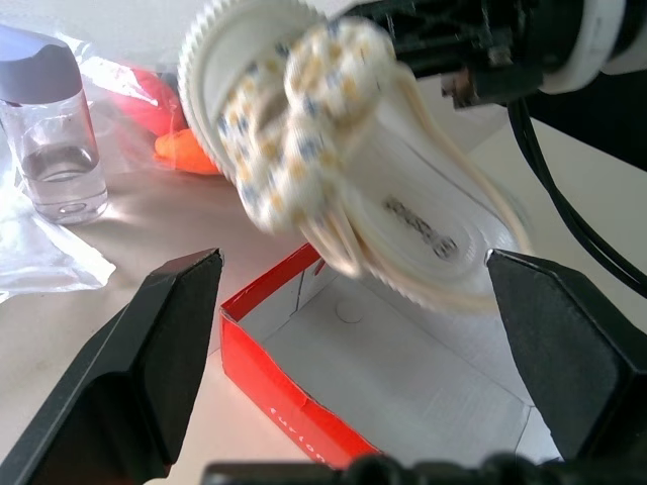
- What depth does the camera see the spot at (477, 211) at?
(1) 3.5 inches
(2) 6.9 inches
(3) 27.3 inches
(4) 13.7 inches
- (2)
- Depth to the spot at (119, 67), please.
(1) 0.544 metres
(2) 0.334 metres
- (2)
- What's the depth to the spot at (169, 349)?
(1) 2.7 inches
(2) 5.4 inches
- (1)
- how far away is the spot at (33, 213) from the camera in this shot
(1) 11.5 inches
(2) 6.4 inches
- (1)
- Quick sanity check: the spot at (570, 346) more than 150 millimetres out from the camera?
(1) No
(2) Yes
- (1)
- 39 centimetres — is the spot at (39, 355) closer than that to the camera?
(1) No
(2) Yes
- (2)
